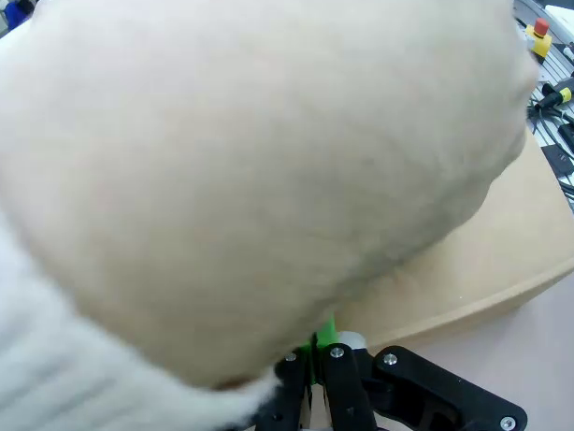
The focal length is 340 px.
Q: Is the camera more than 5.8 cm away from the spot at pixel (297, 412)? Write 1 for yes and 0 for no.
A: 1
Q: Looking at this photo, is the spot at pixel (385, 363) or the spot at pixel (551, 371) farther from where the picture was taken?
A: The spot at pixel (551, 371).
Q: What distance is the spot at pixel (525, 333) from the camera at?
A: 22.7 cm.
